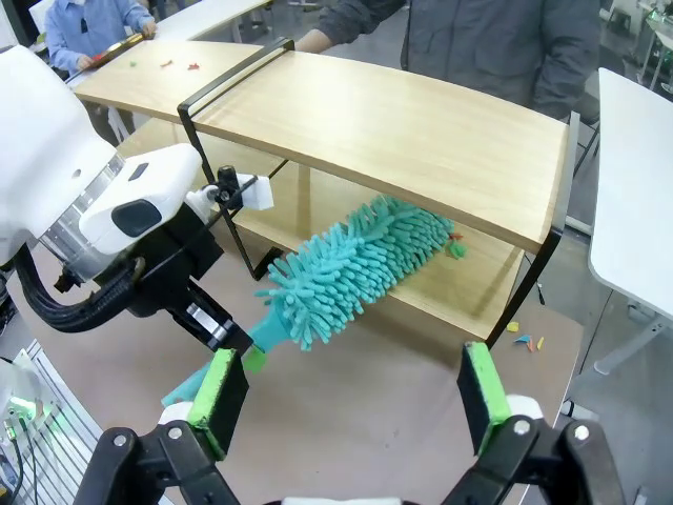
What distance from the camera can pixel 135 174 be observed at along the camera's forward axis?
21.7 cm

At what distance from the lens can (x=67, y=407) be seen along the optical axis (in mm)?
682

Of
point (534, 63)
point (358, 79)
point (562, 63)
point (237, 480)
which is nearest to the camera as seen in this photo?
point (358, 79)

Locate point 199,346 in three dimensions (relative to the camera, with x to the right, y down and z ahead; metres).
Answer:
(-0.236, 0.149, 0.610)

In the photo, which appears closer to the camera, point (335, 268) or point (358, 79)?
point (335, 268)

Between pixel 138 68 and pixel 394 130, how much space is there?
0.488m

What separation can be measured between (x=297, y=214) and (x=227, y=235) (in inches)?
10.20

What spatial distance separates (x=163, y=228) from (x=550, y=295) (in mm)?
1476

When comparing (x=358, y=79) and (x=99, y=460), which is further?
(x=358, y=79)

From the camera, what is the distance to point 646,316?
1.230 metres

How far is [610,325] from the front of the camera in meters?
1.237

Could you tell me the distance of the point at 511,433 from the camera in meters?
0.085

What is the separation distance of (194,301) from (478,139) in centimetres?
30.4

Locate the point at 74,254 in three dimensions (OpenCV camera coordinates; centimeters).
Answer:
(-17.2, -0.3, 20.7)

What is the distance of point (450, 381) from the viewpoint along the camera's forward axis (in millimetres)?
544

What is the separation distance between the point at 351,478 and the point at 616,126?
118.6 cm

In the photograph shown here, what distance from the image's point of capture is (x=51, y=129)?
0.170 m

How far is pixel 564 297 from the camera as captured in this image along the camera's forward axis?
133.6 cm

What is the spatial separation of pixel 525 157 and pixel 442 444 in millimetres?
400

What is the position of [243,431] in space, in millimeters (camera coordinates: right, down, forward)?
(-141, 260, 521)

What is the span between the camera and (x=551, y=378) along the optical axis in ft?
1.701

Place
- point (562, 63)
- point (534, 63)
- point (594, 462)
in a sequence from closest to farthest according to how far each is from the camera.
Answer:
point (594, 462), point (562, 63), point (534, 63)

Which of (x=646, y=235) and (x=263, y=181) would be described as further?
(x=646, y=235)
